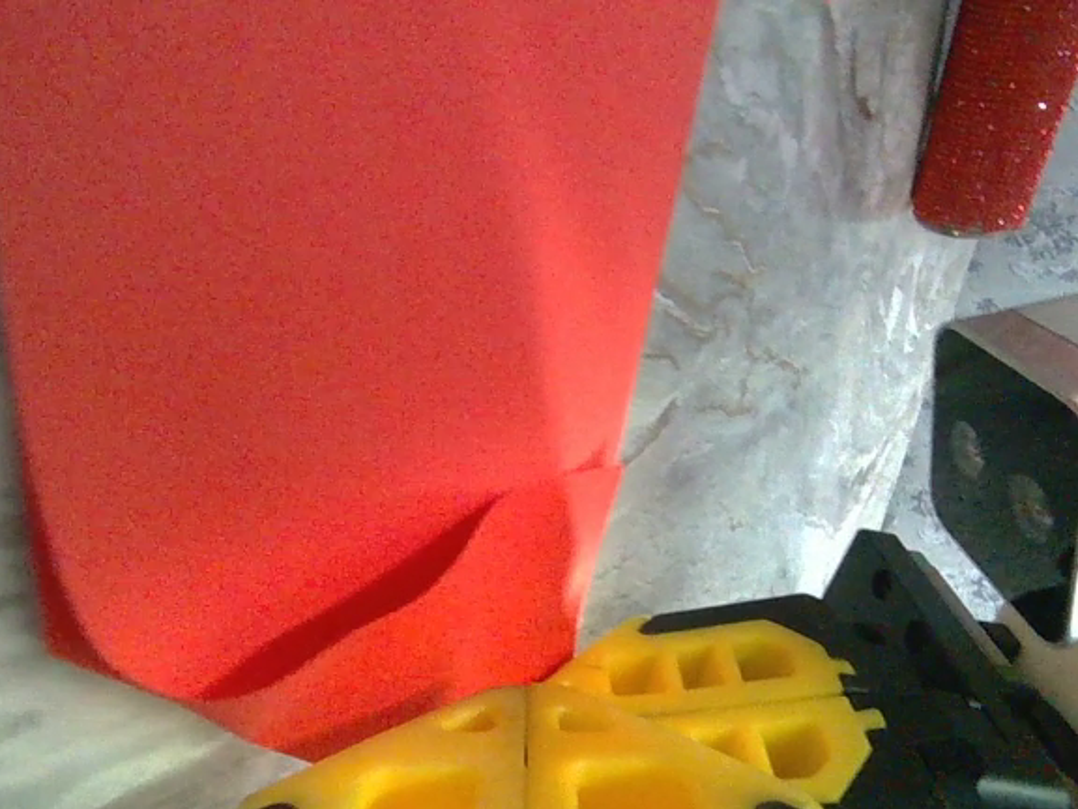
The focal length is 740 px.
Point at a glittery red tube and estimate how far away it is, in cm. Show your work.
Pixel: (1015, 64)
Edges: (941, 94), (1058, 126)
Apparent span = sqrt((1058 - 941)^2 + (126 - 94)^2) = 121 px
Actual span: about 3.8 cm
Depth = focal length * actual span / apparent span = 740 * 3.8 / 121 = 23.2 cm
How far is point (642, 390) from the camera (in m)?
0.143
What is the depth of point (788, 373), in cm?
22.2
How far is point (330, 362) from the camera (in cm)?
7.7
